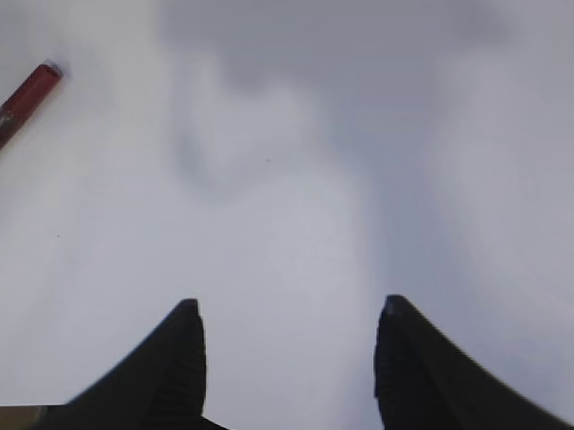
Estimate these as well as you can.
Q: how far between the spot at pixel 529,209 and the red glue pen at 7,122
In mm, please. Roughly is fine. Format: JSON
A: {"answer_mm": 292}
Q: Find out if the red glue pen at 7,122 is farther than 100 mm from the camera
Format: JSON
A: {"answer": true}
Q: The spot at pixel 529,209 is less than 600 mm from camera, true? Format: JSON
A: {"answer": true}
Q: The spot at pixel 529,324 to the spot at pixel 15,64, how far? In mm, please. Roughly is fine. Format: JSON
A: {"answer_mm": 329}
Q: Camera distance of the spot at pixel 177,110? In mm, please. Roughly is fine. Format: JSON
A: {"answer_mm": 282}
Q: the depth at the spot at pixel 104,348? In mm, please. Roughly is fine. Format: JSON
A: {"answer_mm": 322}
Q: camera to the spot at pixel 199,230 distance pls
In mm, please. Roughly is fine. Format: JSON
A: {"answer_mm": 299}
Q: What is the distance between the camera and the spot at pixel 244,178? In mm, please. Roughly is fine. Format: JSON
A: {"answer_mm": 289}
